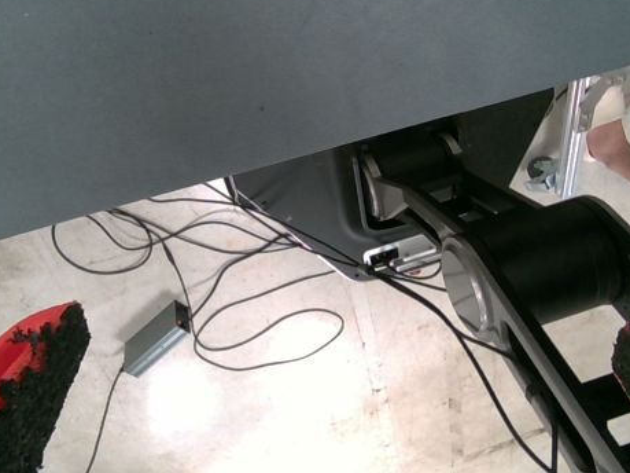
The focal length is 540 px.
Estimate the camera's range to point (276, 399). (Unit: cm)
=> 194.7 centimetres
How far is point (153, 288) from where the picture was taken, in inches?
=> 58.9 inches
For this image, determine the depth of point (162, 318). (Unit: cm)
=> 152.2 centimetres
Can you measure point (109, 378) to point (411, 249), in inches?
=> 42.5 inches
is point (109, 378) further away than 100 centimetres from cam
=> Yes
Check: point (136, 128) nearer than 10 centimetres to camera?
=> No
